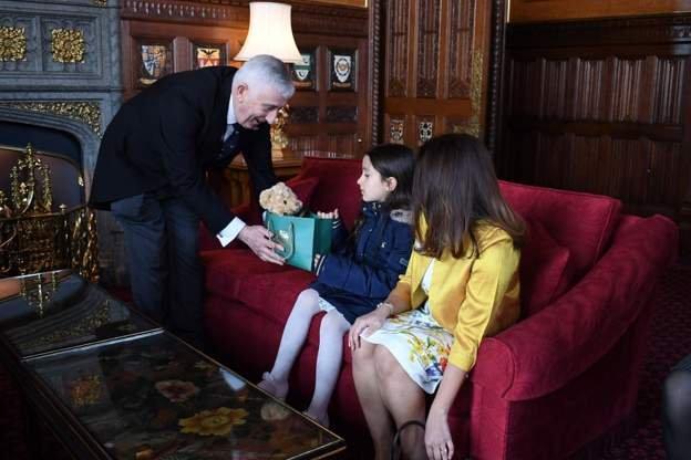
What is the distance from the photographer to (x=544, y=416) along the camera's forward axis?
196 cm

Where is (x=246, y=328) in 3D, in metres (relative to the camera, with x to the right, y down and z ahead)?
(-0.40, 0.40, 2.91)

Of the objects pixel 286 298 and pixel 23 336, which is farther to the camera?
pixel 286 298

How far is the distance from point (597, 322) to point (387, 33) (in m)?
3.91

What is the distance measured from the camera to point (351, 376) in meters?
2.34

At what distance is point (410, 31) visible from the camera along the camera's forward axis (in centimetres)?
529

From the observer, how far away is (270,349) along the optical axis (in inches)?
110

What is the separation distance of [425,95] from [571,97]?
142cm

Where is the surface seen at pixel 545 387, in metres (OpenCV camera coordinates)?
(0.51, 0.40, 1.83)

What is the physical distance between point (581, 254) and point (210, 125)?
4.50 feet

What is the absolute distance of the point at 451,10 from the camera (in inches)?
196

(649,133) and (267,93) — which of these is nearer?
(267,93)

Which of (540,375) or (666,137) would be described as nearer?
(540,375)

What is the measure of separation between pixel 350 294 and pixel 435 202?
59cm

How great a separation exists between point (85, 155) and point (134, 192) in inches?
65.0

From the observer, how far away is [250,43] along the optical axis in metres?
4.24

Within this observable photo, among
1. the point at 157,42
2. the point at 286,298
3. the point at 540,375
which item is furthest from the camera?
the point at 157,42

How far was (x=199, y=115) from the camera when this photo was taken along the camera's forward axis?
261 centimetres

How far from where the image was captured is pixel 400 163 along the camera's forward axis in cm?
243

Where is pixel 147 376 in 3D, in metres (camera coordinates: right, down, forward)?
(-0.52, 0.39, 1.91)

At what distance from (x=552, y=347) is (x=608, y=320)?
0.30 m

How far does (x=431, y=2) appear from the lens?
5090 millimetres

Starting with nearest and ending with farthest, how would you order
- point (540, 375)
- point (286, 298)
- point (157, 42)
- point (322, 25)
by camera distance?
1. point (540, 375)
2. point (286, 298)
3. point (157, 42)
4. point (322, 25)
